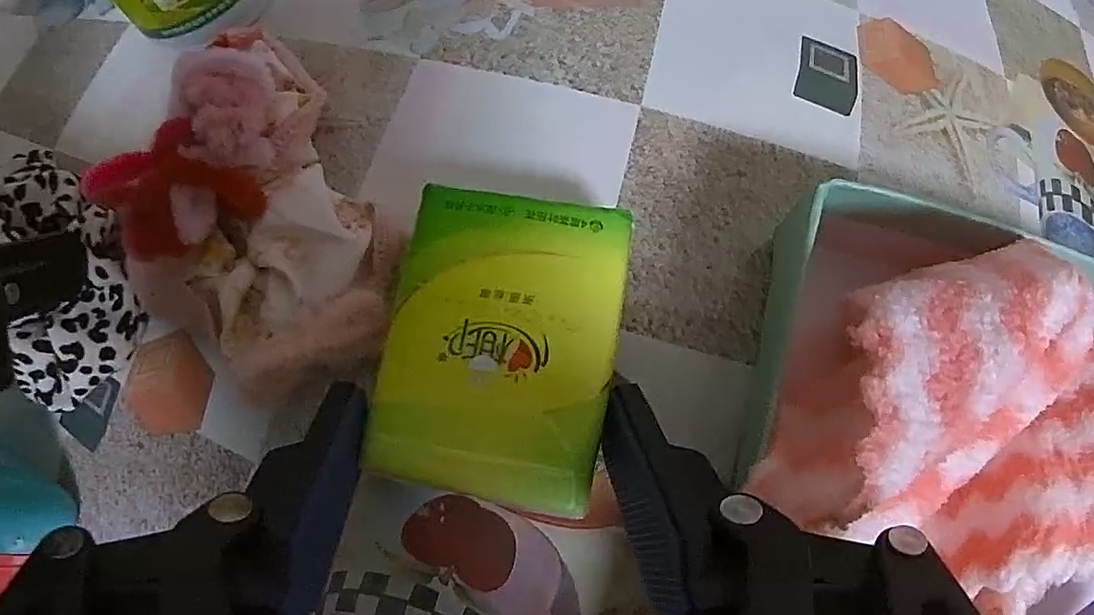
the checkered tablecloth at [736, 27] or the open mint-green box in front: the open mint-green box
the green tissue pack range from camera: 4.4 inches
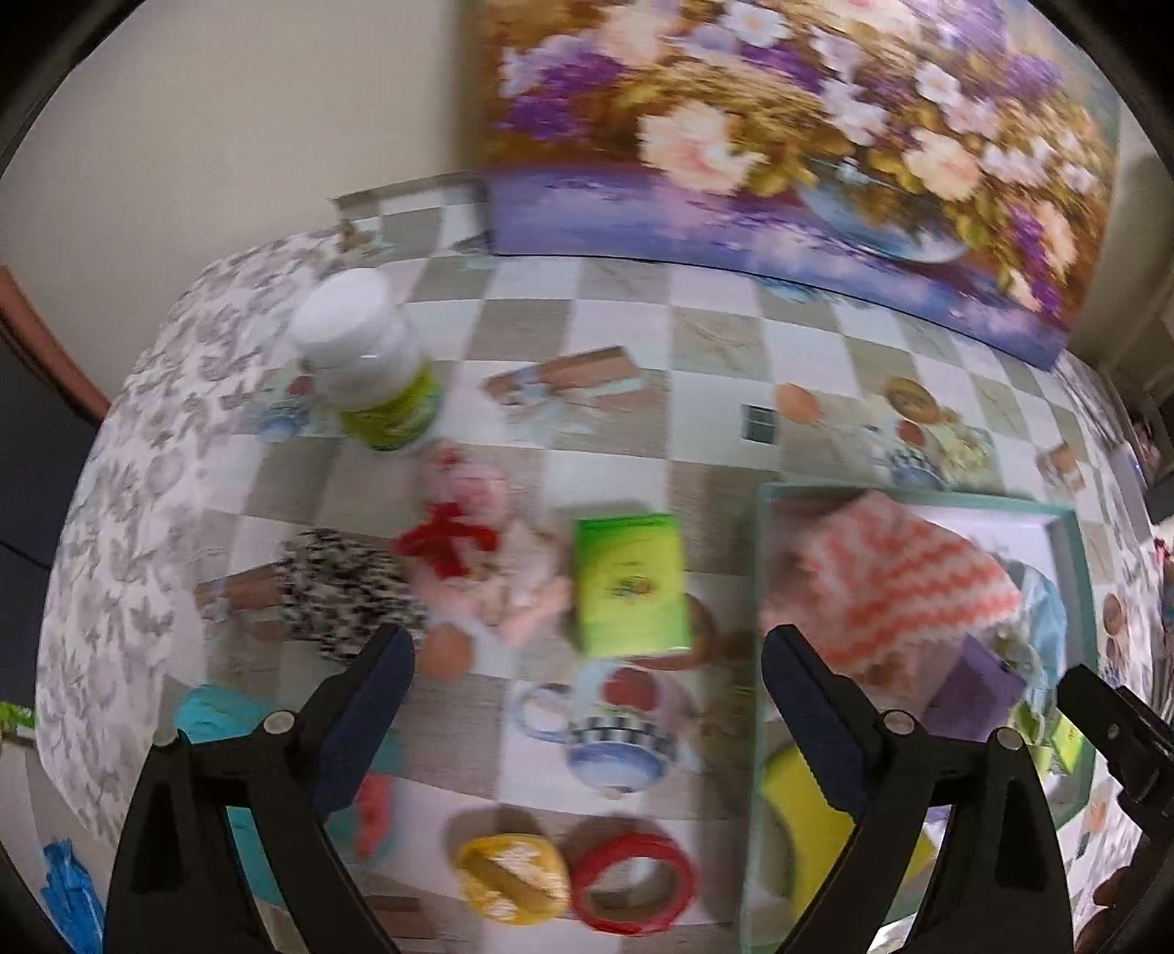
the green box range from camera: 7.5 inches
